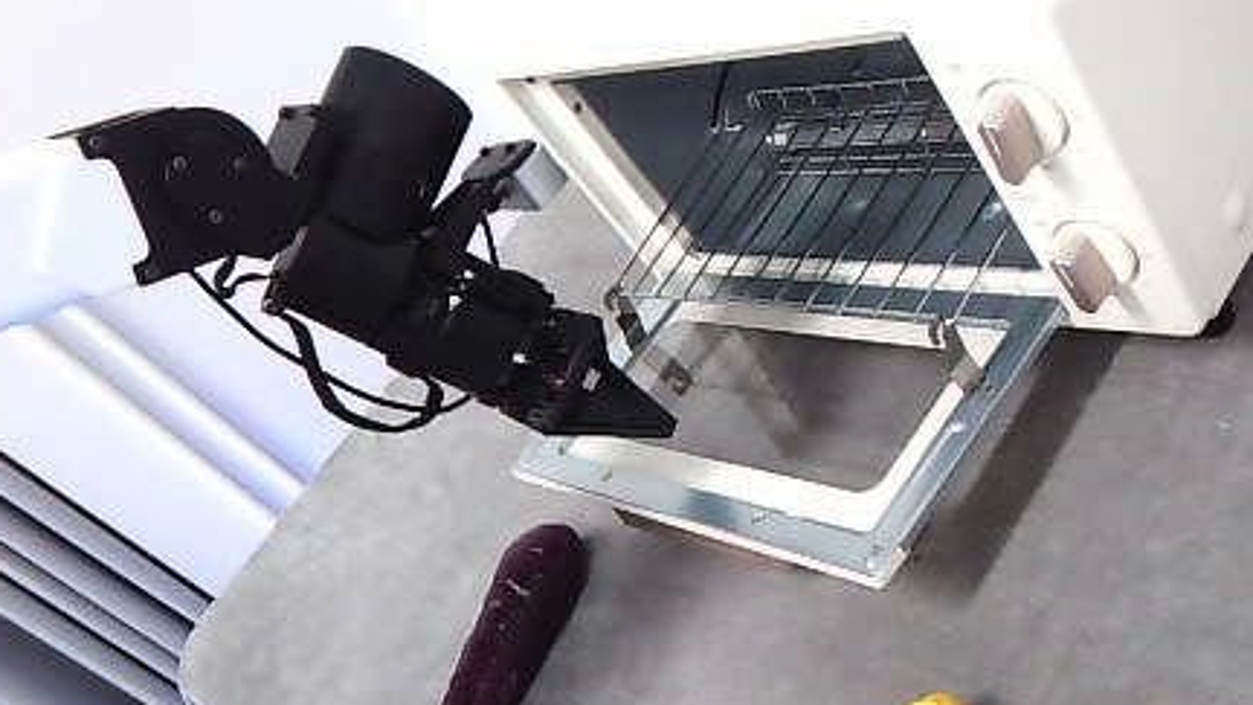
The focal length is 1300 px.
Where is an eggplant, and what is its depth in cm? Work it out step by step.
Position in the image: (494, 660)
Endpoints: (462, 652), (530, 686)
Size in the image = √((530 − 462)² + (686 − 652)²) = 76 px
Physical size ≈ 4.0 cm
Distance = focal length × physical size ÷ size in the image = 1300 × 4.0 ÷ 76 = 68.4 cm
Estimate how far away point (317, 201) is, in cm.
52.9
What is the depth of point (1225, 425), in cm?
55.0
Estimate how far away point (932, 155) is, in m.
0.701
